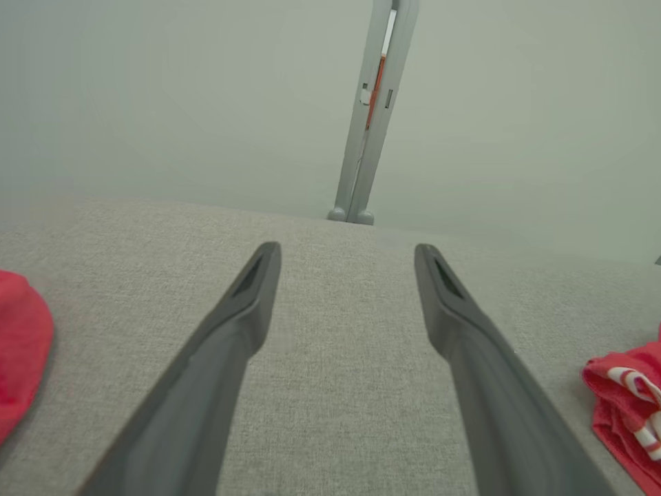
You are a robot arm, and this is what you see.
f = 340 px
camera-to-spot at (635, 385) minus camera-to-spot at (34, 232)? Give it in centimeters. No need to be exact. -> About -10 cm
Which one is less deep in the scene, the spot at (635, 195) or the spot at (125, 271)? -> The spot at (125, 271)
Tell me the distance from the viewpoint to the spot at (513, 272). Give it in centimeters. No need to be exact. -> About 38 cm
